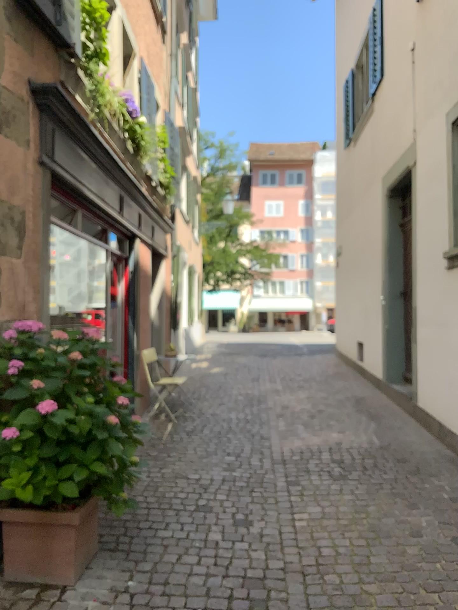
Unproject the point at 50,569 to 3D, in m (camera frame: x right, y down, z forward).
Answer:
(-0.91, 1.34, 2.61)

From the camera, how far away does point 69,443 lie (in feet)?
8.42

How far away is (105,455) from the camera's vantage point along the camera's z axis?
268cm

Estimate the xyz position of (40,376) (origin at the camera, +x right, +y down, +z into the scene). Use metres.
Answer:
(-0.95, 0.37, 2.60)

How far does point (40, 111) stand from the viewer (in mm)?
3131

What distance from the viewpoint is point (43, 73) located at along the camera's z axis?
3309 millimetres

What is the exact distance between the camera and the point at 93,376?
3.07m

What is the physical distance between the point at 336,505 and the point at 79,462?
6.30 feet

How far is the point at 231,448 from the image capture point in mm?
4922

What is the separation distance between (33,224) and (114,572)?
1.96m

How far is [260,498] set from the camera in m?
3.75

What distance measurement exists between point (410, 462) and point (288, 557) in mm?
1925

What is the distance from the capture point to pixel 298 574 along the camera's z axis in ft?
9.07

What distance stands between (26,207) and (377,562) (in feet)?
9.14

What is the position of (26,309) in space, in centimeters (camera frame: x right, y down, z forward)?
(-116, 4, 294)

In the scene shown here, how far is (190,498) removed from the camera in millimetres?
3709

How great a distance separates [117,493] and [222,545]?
2.56 feet
